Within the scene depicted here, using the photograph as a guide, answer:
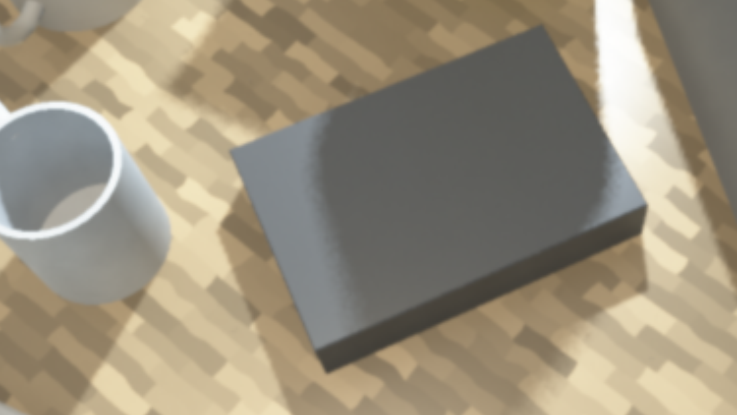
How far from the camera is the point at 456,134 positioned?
21.60 inches

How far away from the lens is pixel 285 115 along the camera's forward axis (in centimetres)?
60.5

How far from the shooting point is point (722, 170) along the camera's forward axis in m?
0.549

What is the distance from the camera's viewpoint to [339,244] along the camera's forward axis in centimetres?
53.0

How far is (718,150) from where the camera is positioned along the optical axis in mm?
548

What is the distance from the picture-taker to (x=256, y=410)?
53.5 centimetres

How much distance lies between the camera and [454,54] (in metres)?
0.609
